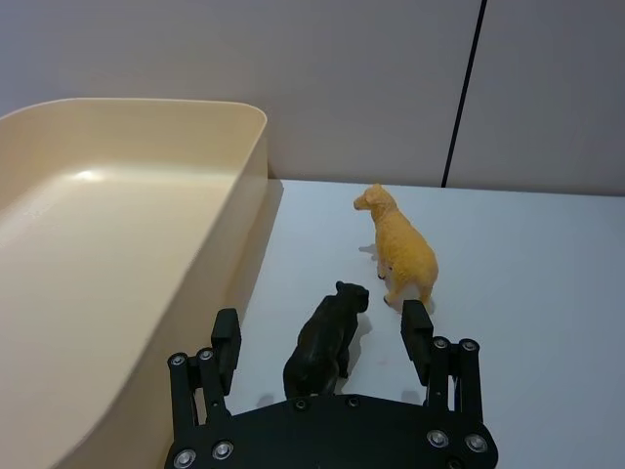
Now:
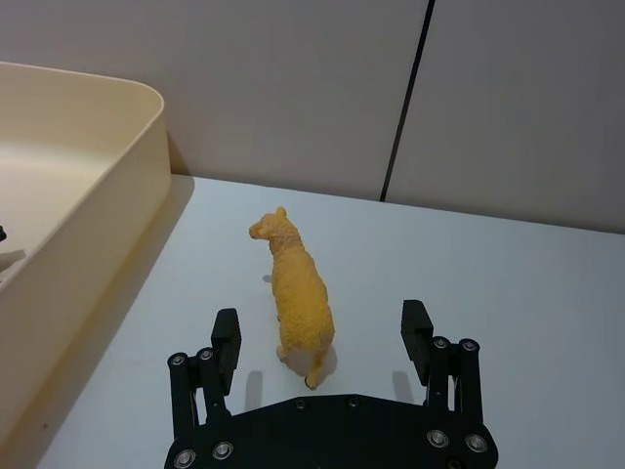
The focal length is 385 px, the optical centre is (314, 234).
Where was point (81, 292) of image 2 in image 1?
[233, 257]
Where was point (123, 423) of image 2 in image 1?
[276, 354]
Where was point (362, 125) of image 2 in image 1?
[425, 122]
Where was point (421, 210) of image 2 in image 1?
[480, 191]
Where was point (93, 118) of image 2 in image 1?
[202, 137]
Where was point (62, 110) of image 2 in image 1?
[177, 133]
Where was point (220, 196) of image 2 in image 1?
[308, 192]
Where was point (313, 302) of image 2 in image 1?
[421, 245]
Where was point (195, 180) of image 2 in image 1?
[283, 182]
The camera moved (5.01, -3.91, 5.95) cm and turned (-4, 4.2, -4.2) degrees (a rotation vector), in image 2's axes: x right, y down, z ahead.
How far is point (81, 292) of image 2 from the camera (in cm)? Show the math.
In image 1: (233, 257)
Lens distortion: small
With the camera's turn undone = (233, 257) rotated by (4, -4.2, 4.2) degrees = (203, 223)
Disparity in x = 203 - 81 = 122 px
Pixels from centre = 203 - 314 = -111 px
Depth = (focal length * move right - pixels from centre * move ahead) / disparity = (385 * 5.01 - (-111) * 5.95) / 122 = (1928.85 - (-660.45)) / 122 = 2589.3 / 122 = 21.2 cm
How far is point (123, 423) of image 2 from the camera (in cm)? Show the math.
In image 1: (276, 354)
Lens distortion: small
With the camera's turn undone = (276, 354) rotated by (4, -4.2, 4.2) degrees = (241, 322)
Disparity in x = 241 - 123 = 118 px
Pixels from centre = 241 - 314 = -73 px
Depth = (focal length * move right - pixels from centre * move ahead) / disparity = (385 * 5.01 - (-73) * 5.95) / 118 = (1928.85 - (-434.35)) / 118 = 2363.2 / 118 = 20.0 cm
